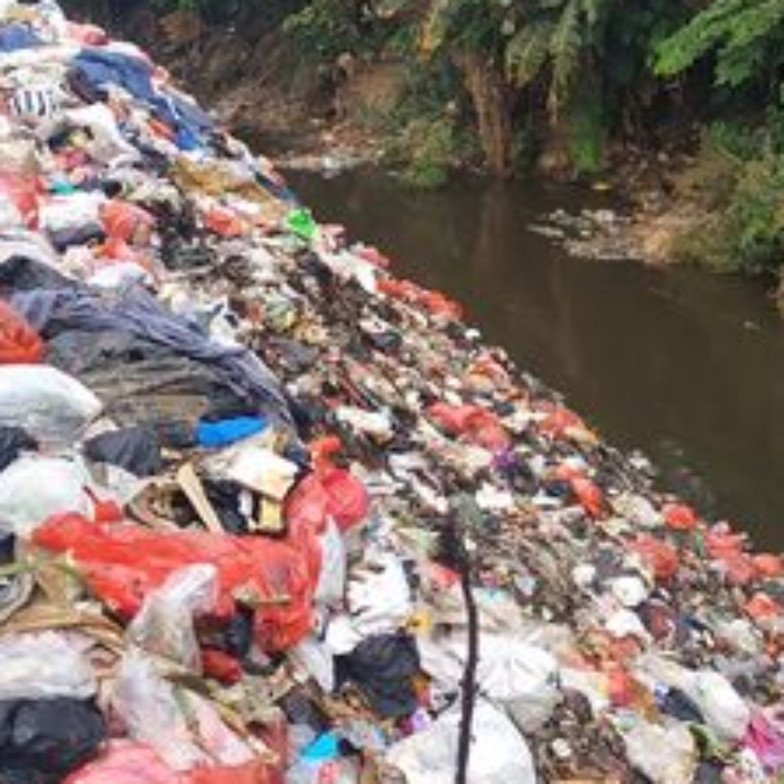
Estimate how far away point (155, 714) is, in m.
2.836
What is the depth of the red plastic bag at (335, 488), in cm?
392.5
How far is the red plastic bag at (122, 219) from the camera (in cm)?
578.1
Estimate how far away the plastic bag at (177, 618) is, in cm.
305.3
